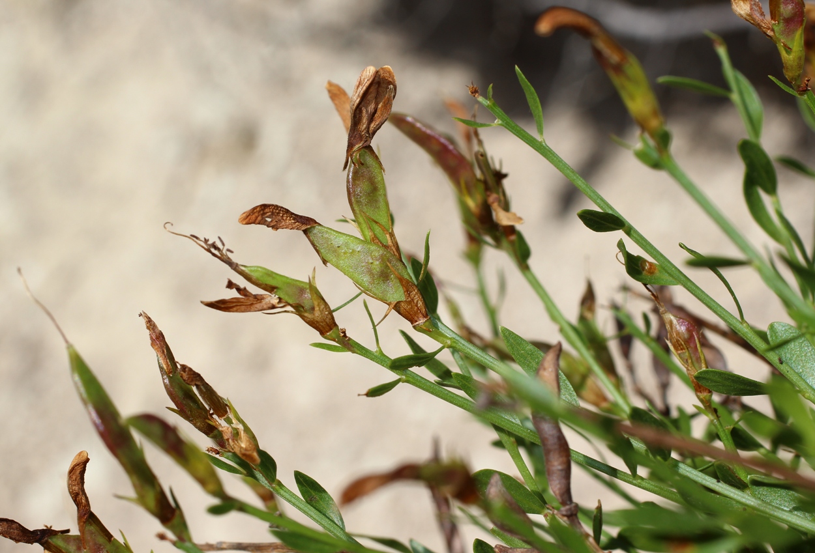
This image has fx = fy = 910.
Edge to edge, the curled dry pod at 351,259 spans 3 mm.
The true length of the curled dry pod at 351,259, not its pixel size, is 18 mm.
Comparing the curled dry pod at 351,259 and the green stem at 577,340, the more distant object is the green stem.
